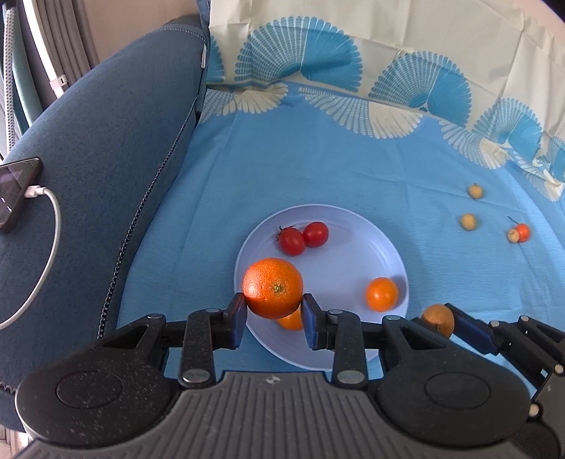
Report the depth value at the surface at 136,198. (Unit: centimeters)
It's about 28.7 cm away.
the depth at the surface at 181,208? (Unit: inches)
12.7 in from the camera.
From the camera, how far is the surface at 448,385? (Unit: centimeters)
Estimated at 4.9 cm.
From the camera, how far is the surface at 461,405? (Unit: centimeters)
The camera is 4.0 cm from the surface at 461,405.
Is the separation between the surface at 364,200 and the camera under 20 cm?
No.
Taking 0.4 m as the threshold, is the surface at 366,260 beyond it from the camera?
No.
